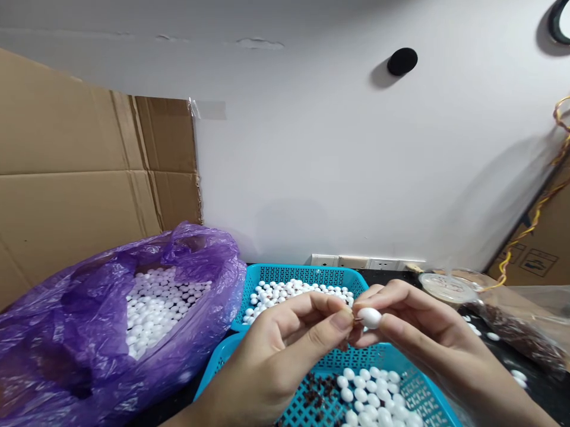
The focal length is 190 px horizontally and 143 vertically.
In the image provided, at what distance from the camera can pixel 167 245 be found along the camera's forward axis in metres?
0.414

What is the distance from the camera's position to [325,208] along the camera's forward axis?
53.6 centimetres

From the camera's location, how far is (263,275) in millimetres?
494

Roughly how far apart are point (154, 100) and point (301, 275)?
62.3 cm

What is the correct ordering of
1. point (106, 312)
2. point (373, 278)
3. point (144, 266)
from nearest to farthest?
point (106, 312)
point (144, 266)
point (373, 278)

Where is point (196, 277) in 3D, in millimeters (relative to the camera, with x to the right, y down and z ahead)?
(-180, 172, 393)

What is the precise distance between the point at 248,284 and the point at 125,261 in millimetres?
255

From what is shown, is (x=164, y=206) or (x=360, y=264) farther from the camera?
(x=360, y=264)

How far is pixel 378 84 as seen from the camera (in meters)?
0.398

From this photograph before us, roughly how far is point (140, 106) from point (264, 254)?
55.5cm

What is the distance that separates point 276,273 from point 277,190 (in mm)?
289

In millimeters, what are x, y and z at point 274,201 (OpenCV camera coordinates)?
(-31, -46, 535)

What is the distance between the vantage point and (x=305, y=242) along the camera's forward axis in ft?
1.869

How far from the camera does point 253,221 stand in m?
0.560

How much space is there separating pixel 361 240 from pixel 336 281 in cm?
17.2

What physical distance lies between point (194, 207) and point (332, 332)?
49.0 centimetres

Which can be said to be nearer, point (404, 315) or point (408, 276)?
point (404, 315)

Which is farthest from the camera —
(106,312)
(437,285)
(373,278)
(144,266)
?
(373,278)

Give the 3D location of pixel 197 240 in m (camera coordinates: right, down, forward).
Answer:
(-0.230, 0.092, 0.502)

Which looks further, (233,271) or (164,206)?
(164,206)

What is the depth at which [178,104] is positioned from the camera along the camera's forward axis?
15.82 inches

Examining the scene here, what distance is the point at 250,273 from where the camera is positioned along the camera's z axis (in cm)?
47.1

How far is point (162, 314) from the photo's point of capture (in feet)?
1.209
